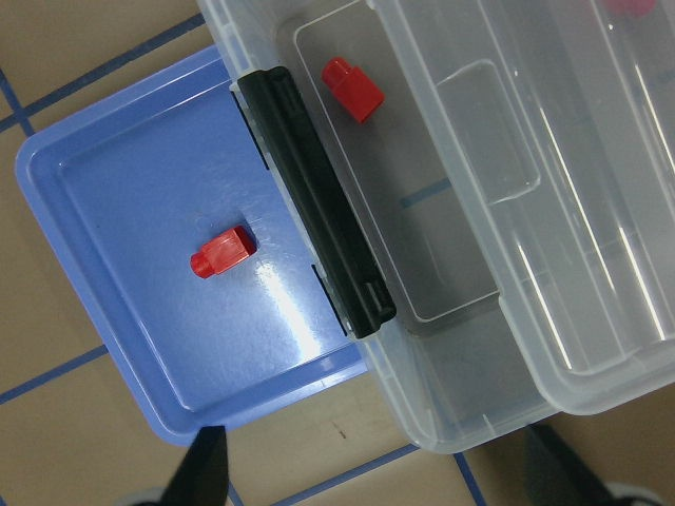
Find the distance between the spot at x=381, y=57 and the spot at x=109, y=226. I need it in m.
0.310
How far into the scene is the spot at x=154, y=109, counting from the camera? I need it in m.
0.454
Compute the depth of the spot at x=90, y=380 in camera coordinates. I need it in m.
0.510
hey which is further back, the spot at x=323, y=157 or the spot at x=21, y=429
spot at x=21, y=429
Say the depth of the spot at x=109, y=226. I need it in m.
0.483
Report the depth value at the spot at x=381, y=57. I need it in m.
0.452
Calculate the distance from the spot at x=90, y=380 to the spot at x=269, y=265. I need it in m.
0.227
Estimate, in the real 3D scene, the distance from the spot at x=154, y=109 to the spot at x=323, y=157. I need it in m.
0.227
